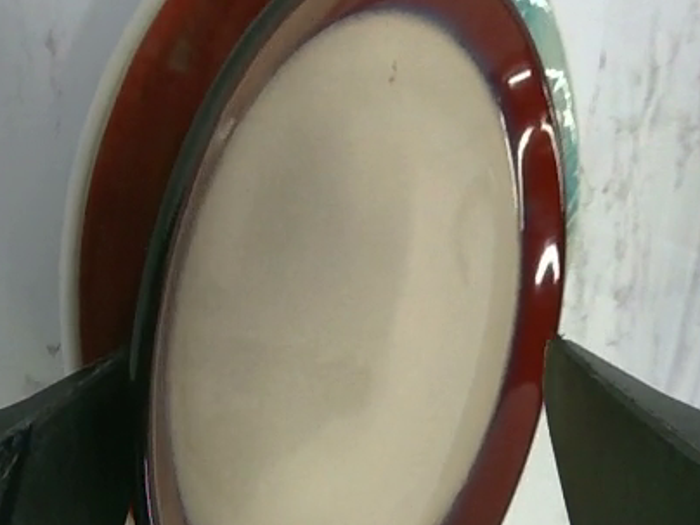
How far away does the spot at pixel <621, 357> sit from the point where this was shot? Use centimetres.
About 43.5 centimeters.
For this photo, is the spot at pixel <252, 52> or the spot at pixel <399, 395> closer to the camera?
The spot at pixel <252, 52>.
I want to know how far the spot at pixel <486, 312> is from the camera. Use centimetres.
About 25.7 centimeters.
